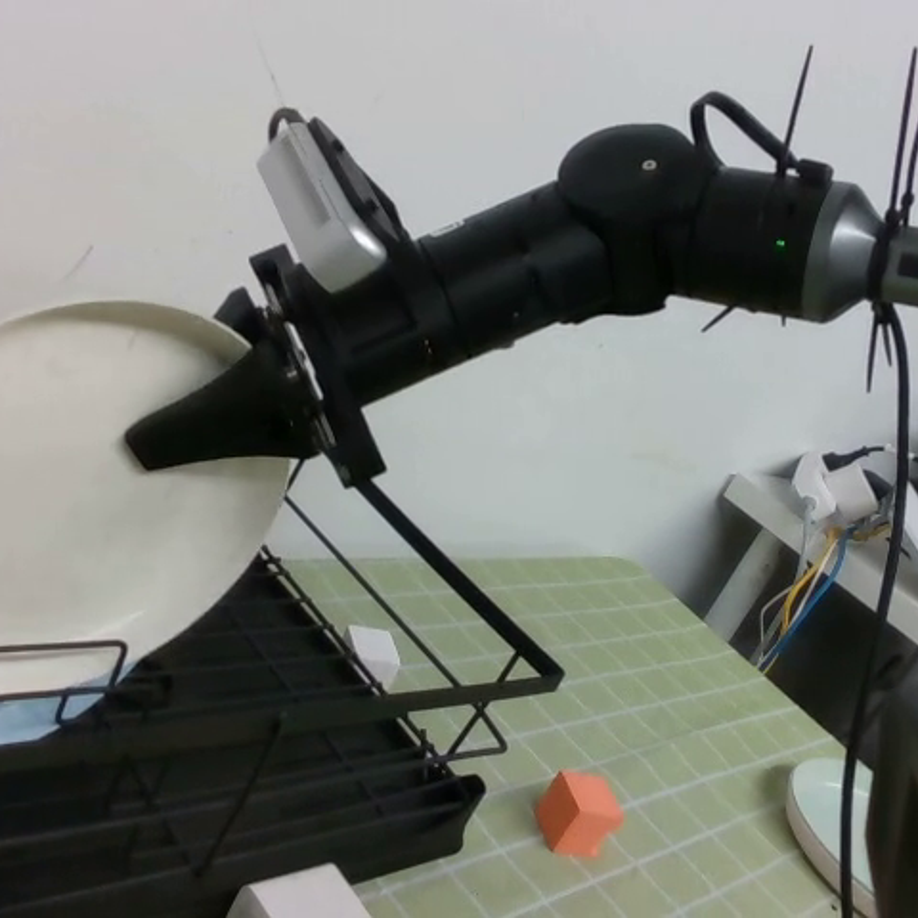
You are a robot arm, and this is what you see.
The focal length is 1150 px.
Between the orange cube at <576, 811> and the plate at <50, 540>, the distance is 0.395 meters.
